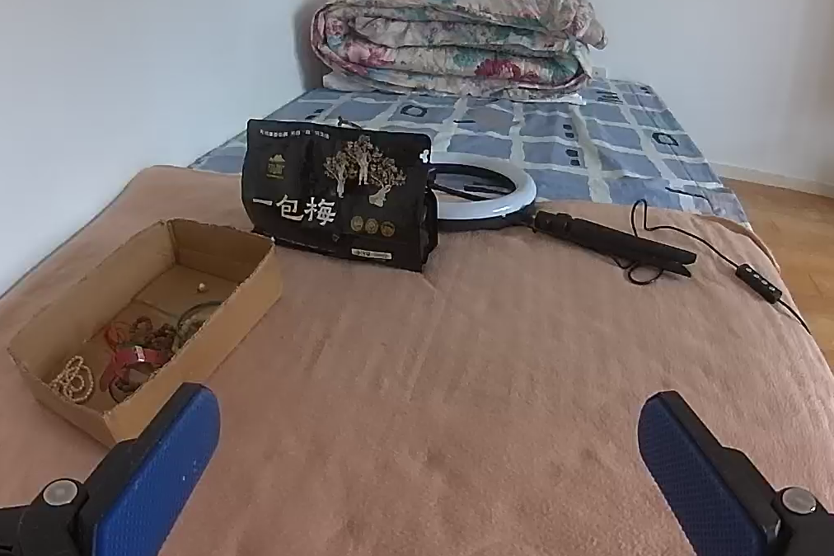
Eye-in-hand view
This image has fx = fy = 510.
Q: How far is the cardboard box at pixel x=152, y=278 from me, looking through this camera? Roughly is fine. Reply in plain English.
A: 53 centimeters or so.
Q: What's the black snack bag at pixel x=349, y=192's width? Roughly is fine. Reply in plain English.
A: 15 centimeters, roughly.
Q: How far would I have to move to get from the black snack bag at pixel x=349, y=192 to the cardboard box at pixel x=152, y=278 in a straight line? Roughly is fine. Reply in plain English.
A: Around 25 centimeters, point to point.
